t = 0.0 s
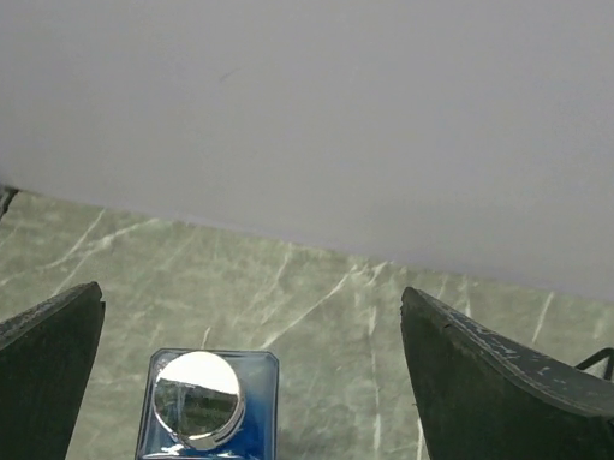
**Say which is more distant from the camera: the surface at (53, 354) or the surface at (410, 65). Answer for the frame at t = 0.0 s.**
The surface at (410, 65)

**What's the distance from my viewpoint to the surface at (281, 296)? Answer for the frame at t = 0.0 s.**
55.3cm

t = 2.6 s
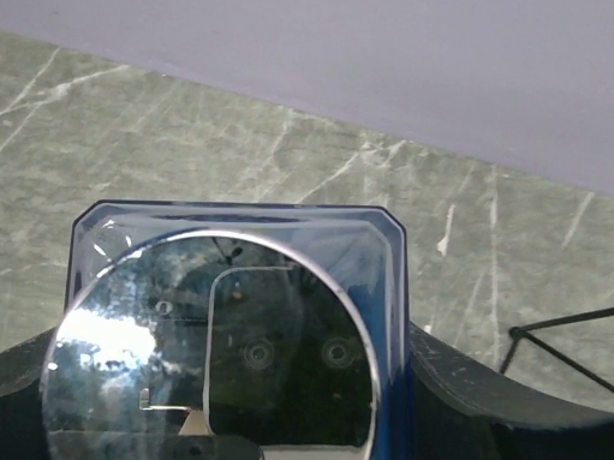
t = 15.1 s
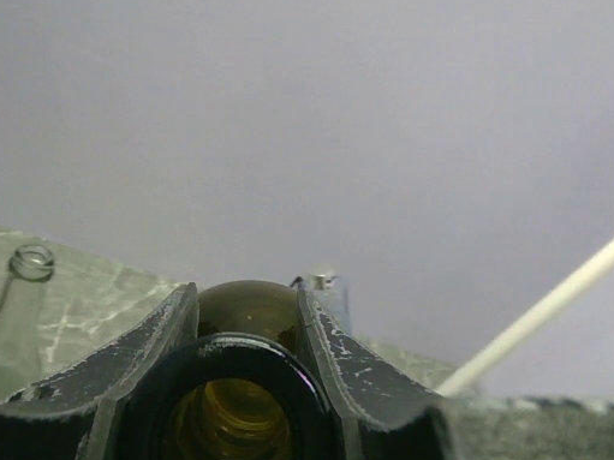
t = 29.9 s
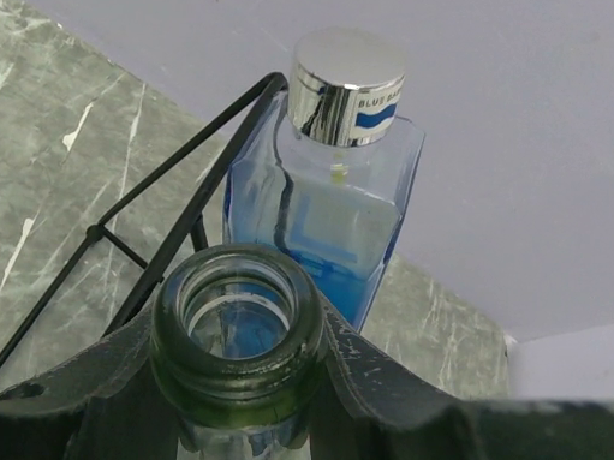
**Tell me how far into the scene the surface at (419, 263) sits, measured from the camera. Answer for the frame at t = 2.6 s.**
44.9cm

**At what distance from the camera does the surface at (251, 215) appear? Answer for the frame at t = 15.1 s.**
83.7cm

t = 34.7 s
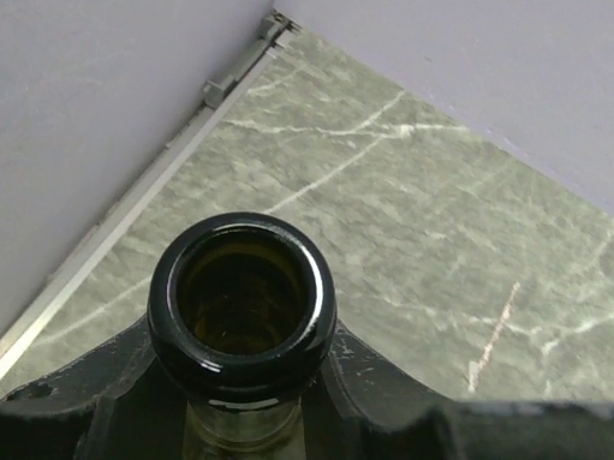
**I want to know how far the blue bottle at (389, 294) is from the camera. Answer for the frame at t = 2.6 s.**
10.4cm

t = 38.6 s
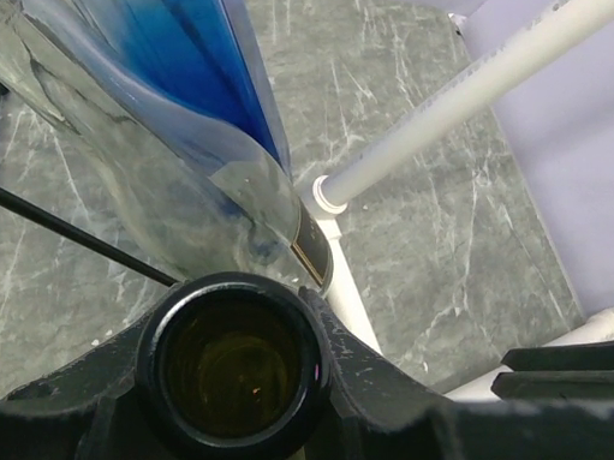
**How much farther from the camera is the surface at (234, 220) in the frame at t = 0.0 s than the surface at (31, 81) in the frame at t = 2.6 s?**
12.6cm

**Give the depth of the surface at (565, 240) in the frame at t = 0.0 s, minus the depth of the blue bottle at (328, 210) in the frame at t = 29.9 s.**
33.4cm

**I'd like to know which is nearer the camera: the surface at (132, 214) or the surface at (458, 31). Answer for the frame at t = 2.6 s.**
The surface at (132, 214)

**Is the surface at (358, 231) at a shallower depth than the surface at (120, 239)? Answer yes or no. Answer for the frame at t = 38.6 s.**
No

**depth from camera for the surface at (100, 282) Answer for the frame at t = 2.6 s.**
8.8cm

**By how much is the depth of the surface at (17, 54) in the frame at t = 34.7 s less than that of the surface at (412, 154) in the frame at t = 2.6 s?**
26.2cm

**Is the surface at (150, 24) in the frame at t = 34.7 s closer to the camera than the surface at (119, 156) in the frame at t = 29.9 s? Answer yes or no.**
Yes

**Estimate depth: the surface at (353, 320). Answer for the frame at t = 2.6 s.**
9.2cm

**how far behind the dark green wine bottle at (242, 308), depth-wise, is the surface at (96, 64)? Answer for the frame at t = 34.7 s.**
15.9cm

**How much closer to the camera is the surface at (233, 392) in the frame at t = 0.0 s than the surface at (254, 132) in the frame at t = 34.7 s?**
24.0cm

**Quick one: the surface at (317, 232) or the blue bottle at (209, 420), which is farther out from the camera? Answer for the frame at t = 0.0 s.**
The surface at (317, 232)

